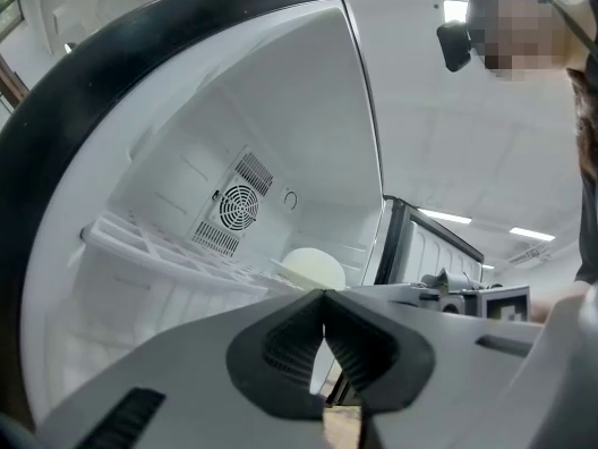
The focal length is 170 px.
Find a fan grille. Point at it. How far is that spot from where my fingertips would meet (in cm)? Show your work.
Where the fingertips would meet: pixel (328, 286), depth ≈ 11.0 cm
Fan grille: pixel (236, 208), depth ≈ 27.8 cm
Forward = object depth - fingertip depth = 27.8 - 11.0 = 16.8 cm
Right of the fingertips ≈ -14.8 cm
Down from the fingertips ≈ -5.4 cm
Total distance = √(forward² + right² + down²) = √(16.8² + (-14.8)² + (-5.4)²) = 23.0 cm
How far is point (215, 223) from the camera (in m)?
0.256
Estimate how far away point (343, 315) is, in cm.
8.4
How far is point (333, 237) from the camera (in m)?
0.387
